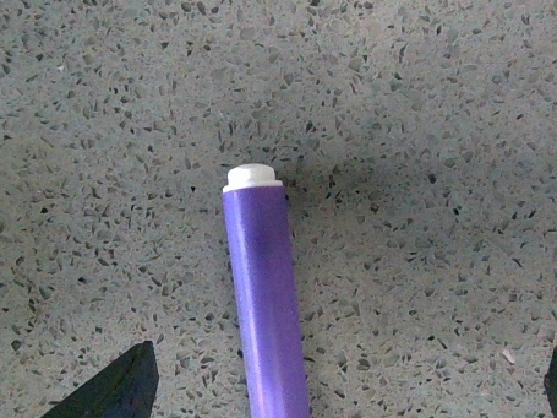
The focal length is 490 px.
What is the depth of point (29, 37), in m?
0.13
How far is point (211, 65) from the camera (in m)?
0.13
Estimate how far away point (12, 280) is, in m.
0.14
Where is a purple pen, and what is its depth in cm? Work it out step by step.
Position in the image: (252, 196)
Endpoints: (245, 360), (301, 353)
Span in the image = √((301 − 245)² + (360 − 353)²) = 56 px
Actual span ≈ 1.5 cm
Distance from the camera = focal length × actual span ÷ span in the image = 490 × 1.5 ÷ 56 = 13.1 cm
